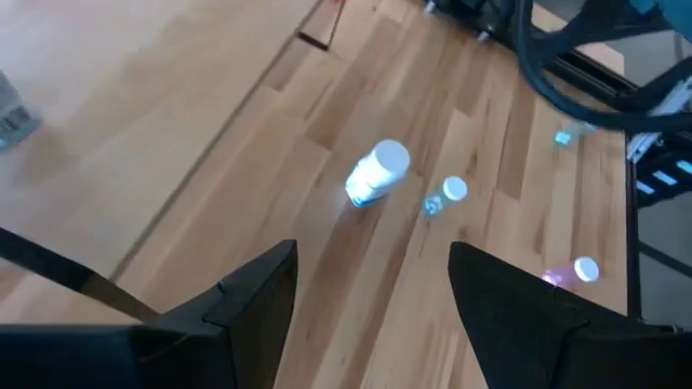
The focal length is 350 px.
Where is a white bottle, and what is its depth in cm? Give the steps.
Pixel: (381, 169)
Opposite edges: (362, 158), (392, 188)
Size in the image = sqrt((392 - 362)**2 + (188 - 158)**2) = 42 px
Actual size ~ 4.4 cm
Depth = focal length * actual size / size in the image = 350 * 4.4 / 42 = 36.7 cm
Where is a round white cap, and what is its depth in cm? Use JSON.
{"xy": [585, 264], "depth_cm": 39.5}
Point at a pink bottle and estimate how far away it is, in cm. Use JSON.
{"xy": [566, 276], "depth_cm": 41.3}
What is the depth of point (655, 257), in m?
1.665
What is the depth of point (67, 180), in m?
0.199
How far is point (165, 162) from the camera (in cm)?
21.9
